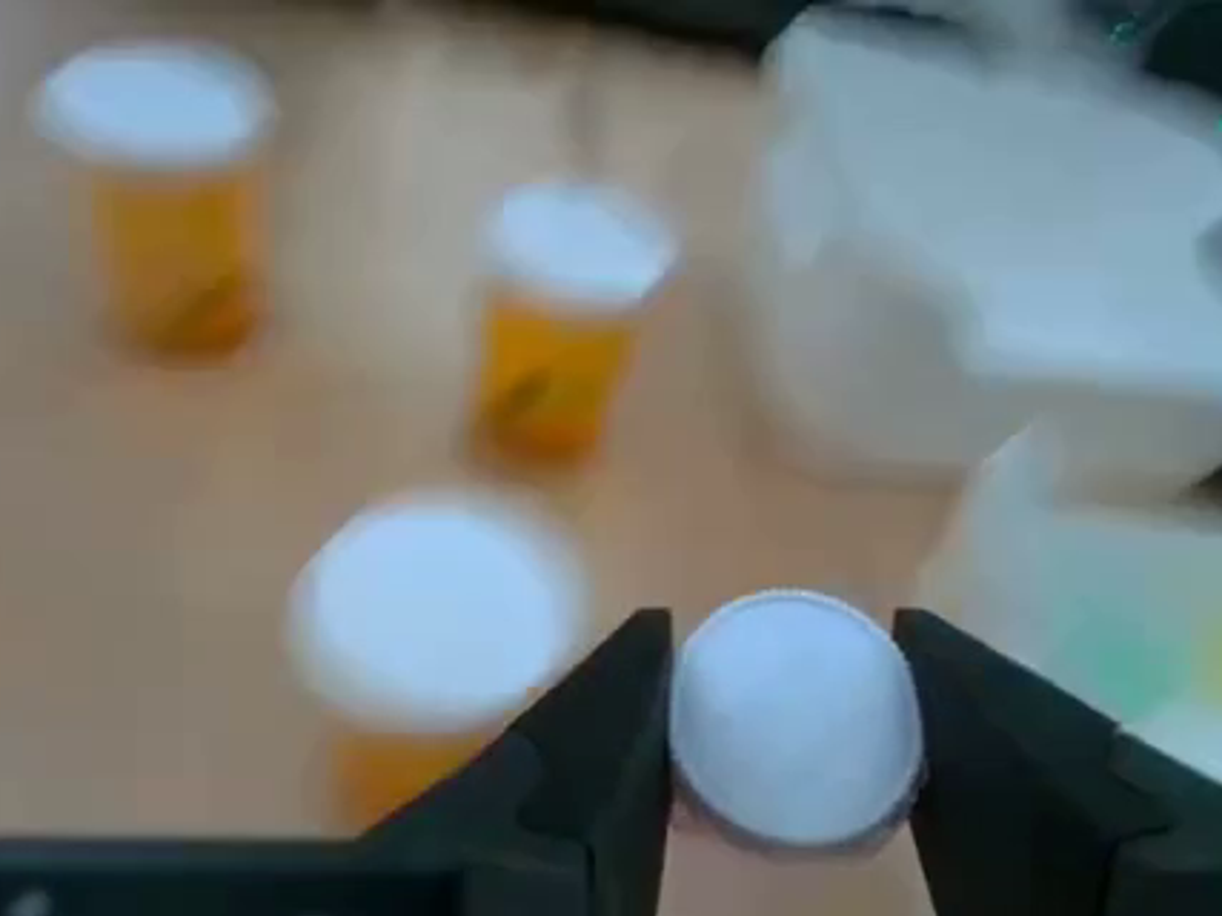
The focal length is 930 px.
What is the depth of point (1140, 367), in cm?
28.4
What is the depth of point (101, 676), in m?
0.20
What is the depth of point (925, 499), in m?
0.32
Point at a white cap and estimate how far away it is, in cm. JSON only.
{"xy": [791, 711], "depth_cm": 9.9}
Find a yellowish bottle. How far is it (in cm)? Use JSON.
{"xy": [582, 247], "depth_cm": 24.1}
